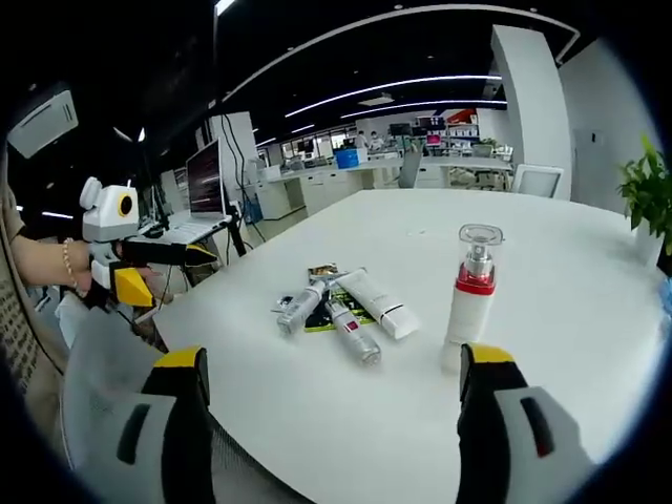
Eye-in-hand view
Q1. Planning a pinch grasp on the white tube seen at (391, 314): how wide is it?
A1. approximately 4.0 centimeters

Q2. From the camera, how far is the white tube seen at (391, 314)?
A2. approximately 28.2 centimeters

